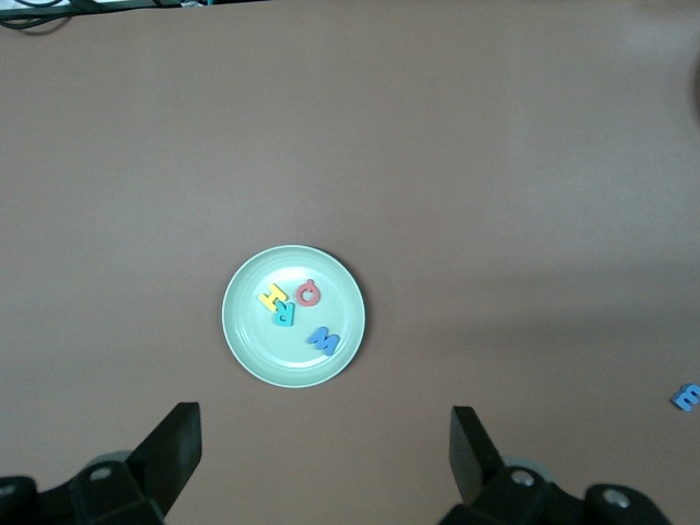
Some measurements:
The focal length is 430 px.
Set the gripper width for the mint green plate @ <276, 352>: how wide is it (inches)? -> 7.9 inches
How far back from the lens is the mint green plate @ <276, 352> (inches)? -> 24.0 inches
